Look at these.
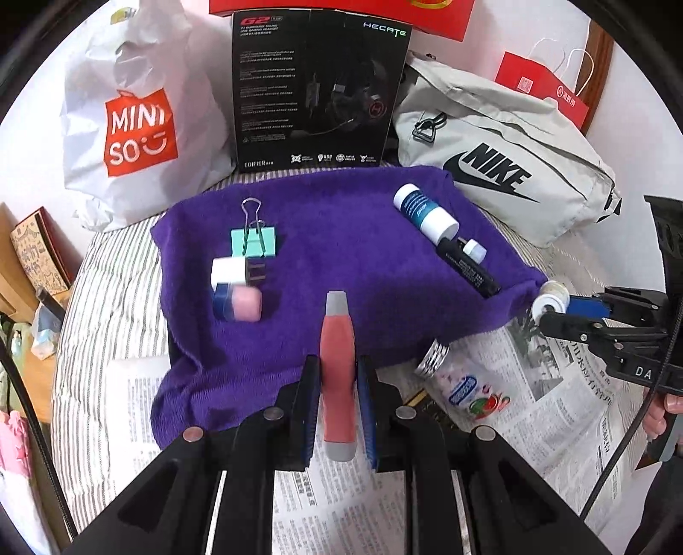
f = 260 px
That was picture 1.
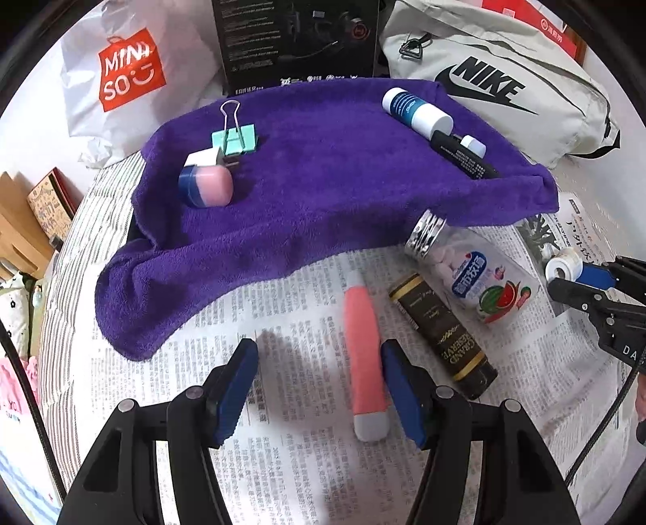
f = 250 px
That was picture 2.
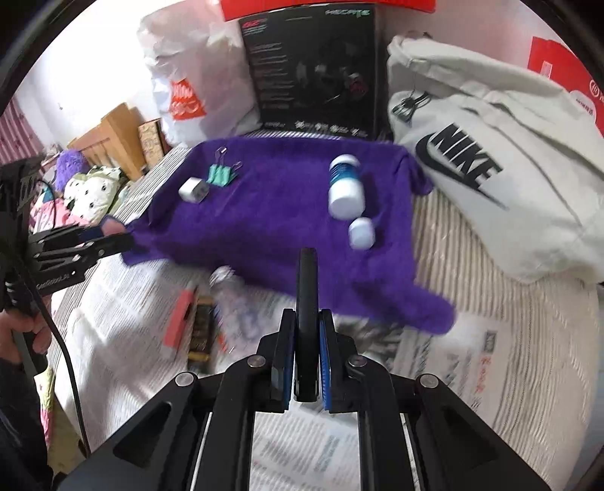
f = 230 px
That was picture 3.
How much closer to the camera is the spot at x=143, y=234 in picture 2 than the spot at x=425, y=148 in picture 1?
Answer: 19.3 centimeters
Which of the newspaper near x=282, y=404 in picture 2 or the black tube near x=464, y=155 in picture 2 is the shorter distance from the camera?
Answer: the newspaper
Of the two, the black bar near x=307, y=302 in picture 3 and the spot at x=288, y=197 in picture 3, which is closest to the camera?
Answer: the black bar near x=307, y=302 in picture 3
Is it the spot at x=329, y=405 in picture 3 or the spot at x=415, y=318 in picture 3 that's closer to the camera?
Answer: the spot at x=329, y=405 in picture 3
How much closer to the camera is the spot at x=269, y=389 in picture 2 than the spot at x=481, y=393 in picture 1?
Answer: 4.0 centimeters
